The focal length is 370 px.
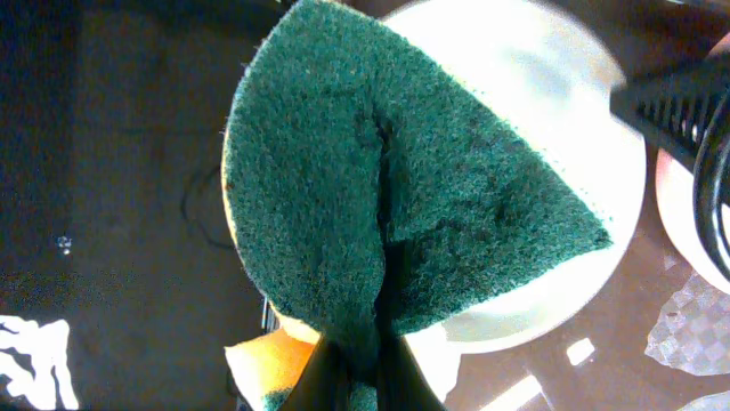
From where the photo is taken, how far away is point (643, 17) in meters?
0.217

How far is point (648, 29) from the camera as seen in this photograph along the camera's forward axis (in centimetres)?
21.8

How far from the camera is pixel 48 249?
19.9 centimetres

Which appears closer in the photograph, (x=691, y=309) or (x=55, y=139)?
(x=55, y=139)

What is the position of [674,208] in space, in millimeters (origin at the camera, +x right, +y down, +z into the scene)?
(188, 1, 224)

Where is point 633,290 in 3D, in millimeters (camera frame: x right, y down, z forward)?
(177, 56, 242)

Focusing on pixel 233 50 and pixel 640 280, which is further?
pixel 640 280

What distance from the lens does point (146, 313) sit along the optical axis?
8.26 inches

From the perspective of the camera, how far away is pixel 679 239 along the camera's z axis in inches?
9.08

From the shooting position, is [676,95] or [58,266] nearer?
[676,95]

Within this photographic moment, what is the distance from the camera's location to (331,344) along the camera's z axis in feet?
0.249

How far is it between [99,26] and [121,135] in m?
0.055

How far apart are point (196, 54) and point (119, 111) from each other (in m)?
0.051

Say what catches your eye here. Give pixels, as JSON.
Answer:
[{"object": "green-and-yellow sponge", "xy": [388, 193]}]

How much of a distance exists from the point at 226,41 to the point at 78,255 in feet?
0.465

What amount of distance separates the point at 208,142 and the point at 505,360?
0.225 metres

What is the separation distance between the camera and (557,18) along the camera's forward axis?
7.98 inches

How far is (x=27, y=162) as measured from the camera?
19.2 centimetres
